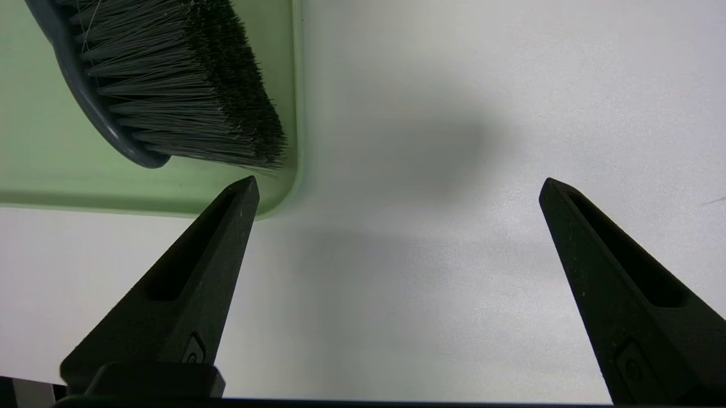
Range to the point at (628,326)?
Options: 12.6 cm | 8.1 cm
8.1 cm
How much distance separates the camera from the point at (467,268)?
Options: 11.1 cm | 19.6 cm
19.6 cm
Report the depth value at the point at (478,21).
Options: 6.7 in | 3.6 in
6.7 in
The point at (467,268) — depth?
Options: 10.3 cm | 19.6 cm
19.6 cm
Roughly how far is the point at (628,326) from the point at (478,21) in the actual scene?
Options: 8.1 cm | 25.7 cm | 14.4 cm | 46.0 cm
14.4 cm
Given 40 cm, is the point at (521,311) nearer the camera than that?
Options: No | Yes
Yes
